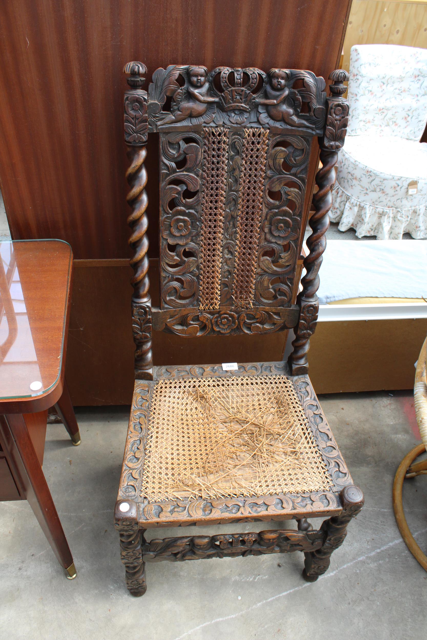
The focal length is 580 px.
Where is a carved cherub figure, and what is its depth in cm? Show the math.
Position in the image: (192, 96)
Endpoints: (178, 121), (207, 69)
Span in pixels = sqrt((207 - 178)^2 + (121 - 69)^2) = 60 px
Physical span: about 13.0 cm
Distance = focal length * physical span / span in pixels = 580 * 13.0 / 60 = 125.7 cm
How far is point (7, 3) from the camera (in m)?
1.23
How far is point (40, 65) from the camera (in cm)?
129.8
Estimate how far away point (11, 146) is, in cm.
138.3
